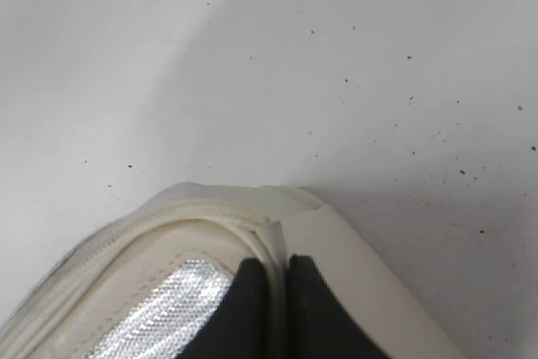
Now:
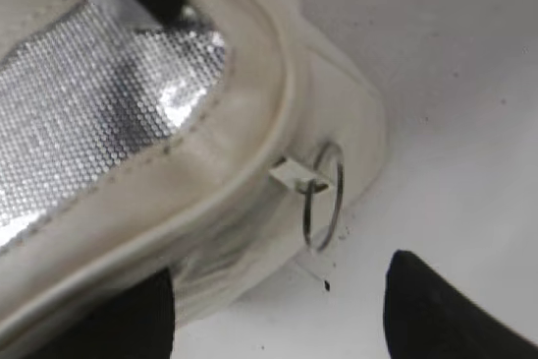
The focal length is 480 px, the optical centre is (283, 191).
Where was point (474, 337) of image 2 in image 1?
on the gripper
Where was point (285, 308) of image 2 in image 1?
out of view
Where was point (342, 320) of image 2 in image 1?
out of view
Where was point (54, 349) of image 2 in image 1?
on the gripper
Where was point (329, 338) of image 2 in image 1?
out of view
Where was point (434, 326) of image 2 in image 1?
on the gripper
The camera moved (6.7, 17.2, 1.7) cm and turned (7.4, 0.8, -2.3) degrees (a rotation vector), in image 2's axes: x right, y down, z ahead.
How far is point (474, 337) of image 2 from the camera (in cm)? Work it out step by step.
Same point in image 1: it moves with the camera, so can't triangulate
Depth by eye ≈ 8.1 cm
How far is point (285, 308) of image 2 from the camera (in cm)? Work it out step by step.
Same point in image 1: out of view, so can't triangulate
Depth by eye ≈ 19.3 cm
